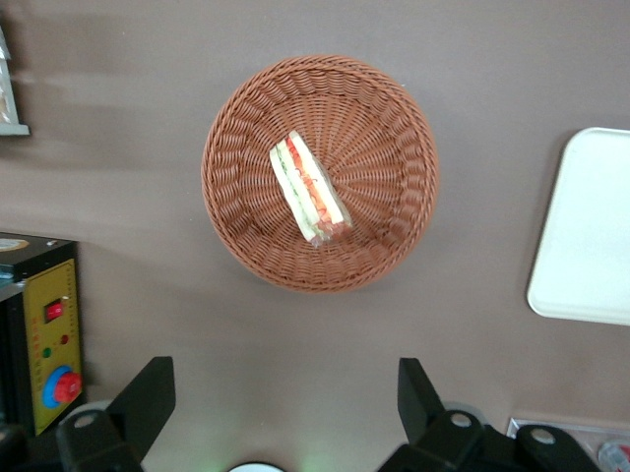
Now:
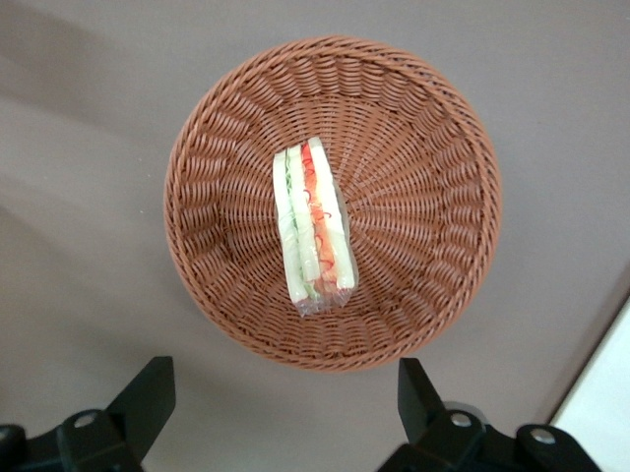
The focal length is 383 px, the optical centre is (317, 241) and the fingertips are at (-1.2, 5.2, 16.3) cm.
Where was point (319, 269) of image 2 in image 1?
[318, 216]
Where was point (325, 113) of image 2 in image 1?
[295, 111]
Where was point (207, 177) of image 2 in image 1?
[228, 181]
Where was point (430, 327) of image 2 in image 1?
[411, 238]
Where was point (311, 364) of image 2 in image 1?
[337, 287]
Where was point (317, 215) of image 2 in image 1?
[308, 182]
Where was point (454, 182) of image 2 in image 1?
[399, 130]
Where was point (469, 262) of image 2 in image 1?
[423, 183]
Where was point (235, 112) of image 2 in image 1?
[234, 131]
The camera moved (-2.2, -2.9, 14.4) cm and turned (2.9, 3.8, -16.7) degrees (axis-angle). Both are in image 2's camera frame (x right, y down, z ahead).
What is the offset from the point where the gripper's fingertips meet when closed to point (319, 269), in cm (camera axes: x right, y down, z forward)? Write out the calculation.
Same point in image 1: (318, 216)
Lens distortion: small
Corrected for the turn = (318, 216) rotated by (-2.9, -3.8, 16.7) degrees = (297, 233)
Disparity in y = 233 - 269 = -36 px
Pixels from centre = 233 - 241 = -8 px
Depth = (focal length · move down - pixels from centre · move ahead) / disparity = (383 · (-2.9) - (-8) · 14.4) / (-36) = (-1110.7 - (-115.2)) / (-36) = -995.5 / (-36) = 27.7 cm
Right of the camera = (x - centre x) · depth / focal length = (319 - 317) · 27.7 / 383 = 0.1 cm
Down from the camera = (y - centre y) · depth / focal length = (269 - 241) · 27.7 / 383 = 2.0 cm
From the fingertips = (right, down, depth) - fingertips = (0.1, 2.0, 27.7) - (-1.2, 5.2, 16.3) = (1.3, -3.2, 11.4) cm
Between the fingers? no
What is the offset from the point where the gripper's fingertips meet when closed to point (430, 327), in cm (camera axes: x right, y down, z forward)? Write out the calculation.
Same point in image 1: (411, 238)
Lens distortion: small
Corrected for the turn = (411, 238) rotated by (-2.9, -3.8, 16.7) degrees = (379, 280)
Disparity in x = 379 - 430 = -51 px
Pixels from centre = 379 - 317 = 62 px
Depth = (focal length · move right - pixels from centre · move ahead) / disparity = (383 · (-2.2) - 62 · 14.4) / (-51) = (-842.6 - 892.8) / (-51) = -1735.4 / (-51) = 34.0 cm
Right of the camera = (x - centre x) · depth / focal length = (430 - 317) · 34.0 / 383 = 10.0 cm
Down from the camera = (y - centre y) · depth / focal length = (327 - 241) · 34.0 / 383 = 7.6 cm
From the fingertips = (right, down, depth) - fingertips = (10.0, 7.6, 34.0) - (-1.2, 5.2, 16.3) = (11.2, 2.4, 17.7) cm
Between the fingers? no
